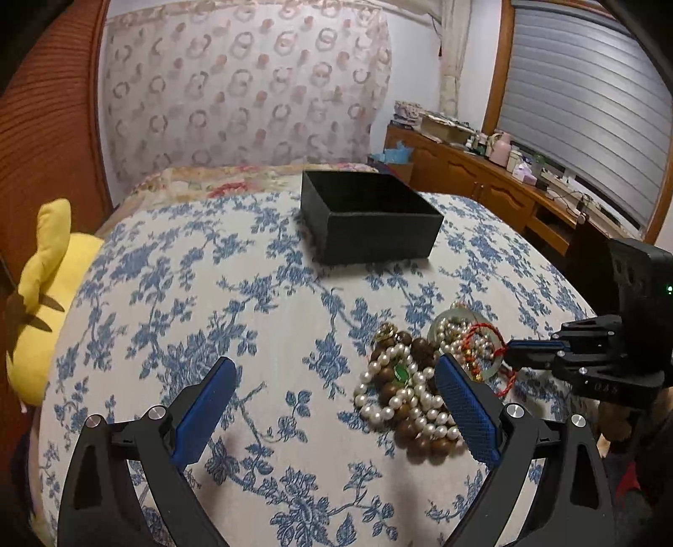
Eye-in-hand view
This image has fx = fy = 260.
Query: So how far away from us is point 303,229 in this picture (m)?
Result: 0.30 metres
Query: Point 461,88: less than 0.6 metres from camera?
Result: no
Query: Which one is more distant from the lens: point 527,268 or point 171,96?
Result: point 171,96
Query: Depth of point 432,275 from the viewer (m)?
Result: 0.27 metres
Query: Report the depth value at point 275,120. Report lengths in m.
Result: 1.68 metres
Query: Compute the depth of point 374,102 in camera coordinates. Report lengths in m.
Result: 1.79 metres
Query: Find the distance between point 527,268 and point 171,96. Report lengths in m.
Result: 2.21 metres
